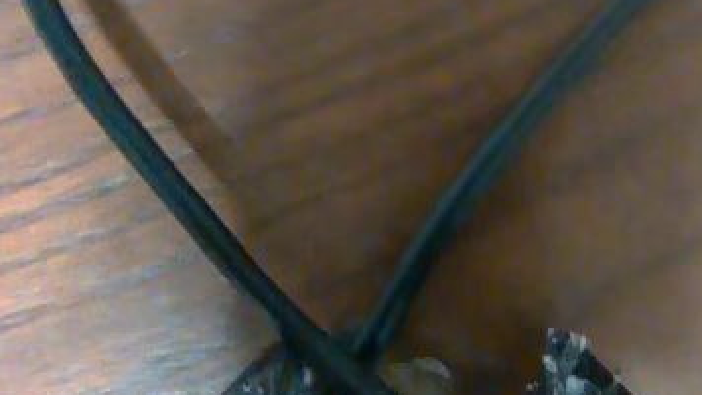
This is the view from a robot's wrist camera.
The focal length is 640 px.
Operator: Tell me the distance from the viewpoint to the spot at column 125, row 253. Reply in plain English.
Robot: Approximately 4.1 inches.
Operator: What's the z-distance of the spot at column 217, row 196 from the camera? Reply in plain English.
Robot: 4.0 inches.
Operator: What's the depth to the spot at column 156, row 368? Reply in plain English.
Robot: That's 4.1 inches.
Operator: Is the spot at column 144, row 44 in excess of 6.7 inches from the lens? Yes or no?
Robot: No
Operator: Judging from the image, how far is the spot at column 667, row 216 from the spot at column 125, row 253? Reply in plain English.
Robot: roughly 3.3 inches
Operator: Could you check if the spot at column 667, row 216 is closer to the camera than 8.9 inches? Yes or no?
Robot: Yes
